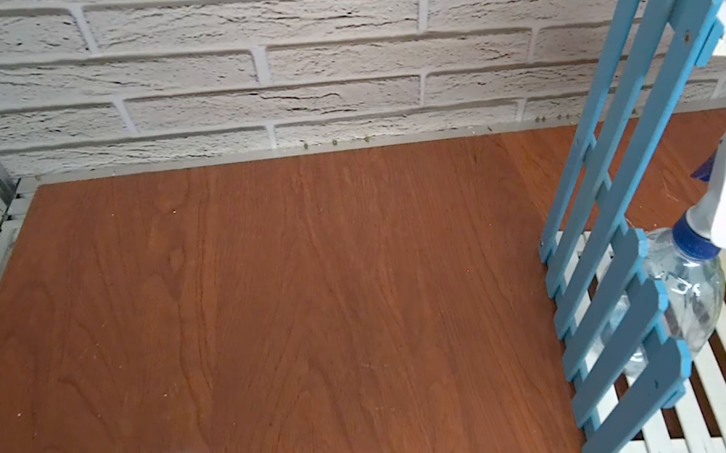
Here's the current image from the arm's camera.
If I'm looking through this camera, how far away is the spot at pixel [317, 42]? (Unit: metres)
0.529 metres
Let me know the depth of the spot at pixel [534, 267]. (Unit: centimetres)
46.4 centimetres
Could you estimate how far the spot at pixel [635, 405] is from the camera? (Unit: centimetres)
27.5 centimetres
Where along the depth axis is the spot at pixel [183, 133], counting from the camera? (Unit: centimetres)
59.2 centimetres
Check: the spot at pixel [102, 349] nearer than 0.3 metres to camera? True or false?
False
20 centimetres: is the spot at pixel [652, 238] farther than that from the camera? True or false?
True
